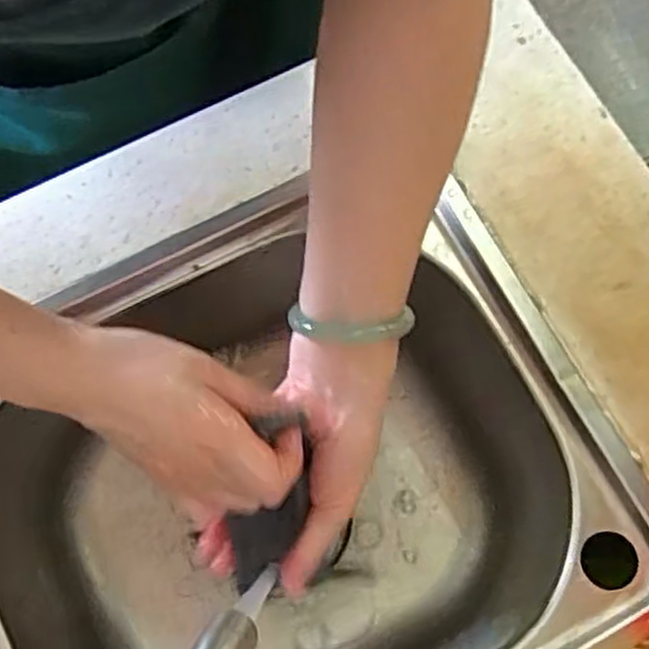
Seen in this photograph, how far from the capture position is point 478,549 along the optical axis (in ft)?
1.859

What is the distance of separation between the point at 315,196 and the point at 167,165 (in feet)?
0.439

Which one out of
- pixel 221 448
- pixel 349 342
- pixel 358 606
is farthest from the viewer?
pixel 358 606

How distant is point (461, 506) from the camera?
58.0 cm

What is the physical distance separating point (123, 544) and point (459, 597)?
25.0cm

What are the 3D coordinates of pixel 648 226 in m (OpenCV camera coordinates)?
(0.197, -0.058, 0.484)

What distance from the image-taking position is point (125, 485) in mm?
581

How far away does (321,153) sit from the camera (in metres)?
0.393

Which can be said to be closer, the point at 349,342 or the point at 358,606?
the point at 349,342

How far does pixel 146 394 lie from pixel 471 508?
0.306 meters

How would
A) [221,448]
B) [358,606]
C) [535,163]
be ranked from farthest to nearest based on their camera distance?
[358,606] > [535,163] > [221,448]

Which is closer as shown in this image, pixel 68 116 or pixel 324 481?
pixel 324 481

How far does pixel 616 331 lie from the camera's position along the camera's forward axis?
1.515 ft

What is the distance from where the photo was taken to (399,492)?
0.596 meters

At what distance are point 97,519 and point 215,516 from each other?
191mm

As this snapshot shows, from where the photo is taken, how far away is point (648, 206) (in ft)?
1.599

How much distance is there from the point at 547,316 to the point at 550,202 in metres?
0.077

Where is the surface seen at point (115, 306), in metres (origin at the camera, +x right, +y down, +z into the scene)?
(-0.125, -0.009, 0.459)

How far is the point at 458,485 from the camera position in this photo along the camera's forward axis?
0.585 metres

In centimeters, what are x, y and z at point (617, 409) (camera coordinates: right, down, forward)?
(16.7, 5.0, 44.9)

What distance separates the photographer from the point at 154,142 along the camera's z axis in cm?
49.0

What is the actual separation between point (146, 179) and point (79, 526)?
10.23 inches
